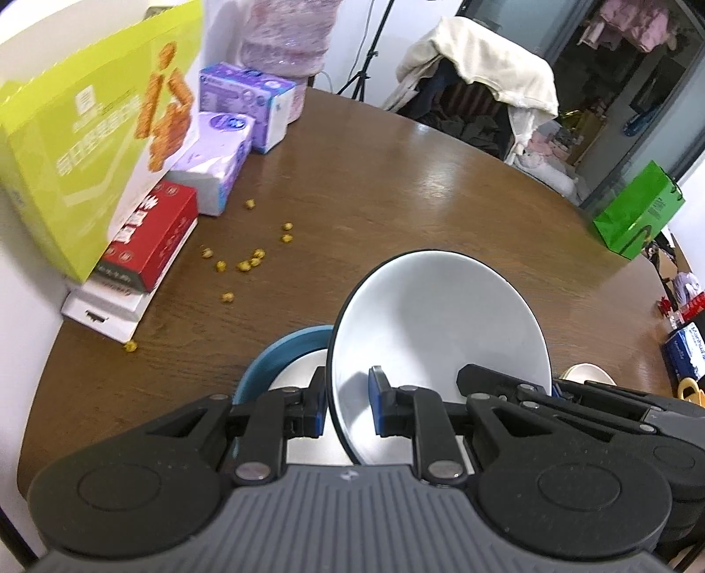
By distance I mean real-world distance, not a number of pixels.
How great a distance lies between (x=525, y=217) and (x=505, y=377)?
0.556 meters

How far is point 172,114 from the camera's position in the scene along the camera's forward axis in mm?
248

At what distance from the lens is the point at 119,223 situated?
24.2 centimetres

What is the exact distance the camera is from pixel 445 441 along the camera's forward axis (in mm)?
73

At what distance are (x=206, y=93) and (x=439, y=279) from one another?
0.437m

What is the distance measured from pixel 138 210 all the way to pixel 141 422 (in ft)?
0.661

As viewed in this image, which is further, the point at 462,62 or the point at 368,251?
the point at 462,62

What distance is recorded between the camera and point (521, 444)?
0.066 m

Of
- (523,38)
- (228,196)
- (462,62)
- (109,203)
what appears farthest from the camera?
(523,38)

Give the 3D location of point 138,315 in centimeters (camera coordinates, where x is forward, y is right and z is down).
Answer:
(26.5, -20.1, 2.0)

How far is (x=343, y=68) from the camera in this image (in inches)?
57.88

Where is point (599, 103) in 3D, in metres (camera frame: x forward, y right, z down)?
(2.719, 3.119, -2.392)

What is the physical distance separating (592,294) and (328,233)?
21.71 inches

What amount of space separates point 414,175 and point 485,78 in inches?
40.80

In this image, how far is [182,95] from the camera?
0.814 ft

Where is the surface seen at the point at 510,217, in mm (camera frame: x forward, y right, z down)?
(572, 309, -147)

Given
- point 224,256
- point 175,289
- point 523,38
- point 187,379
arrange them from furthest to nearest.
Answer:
point 523,38 > point 224,256 > point 175,289 > point 187,379

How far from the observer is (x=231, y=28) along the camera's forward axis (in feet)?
1.273

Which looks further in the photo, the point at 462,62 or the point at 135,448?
the point at 462,62

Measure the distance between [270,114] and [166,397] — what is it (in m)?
0.367

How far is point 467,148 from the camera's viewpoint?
67.8 cm

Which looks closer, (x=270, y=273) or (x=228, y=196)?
(x=270, y=273)

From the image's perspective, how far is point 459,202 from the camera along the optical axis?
21.10 inches
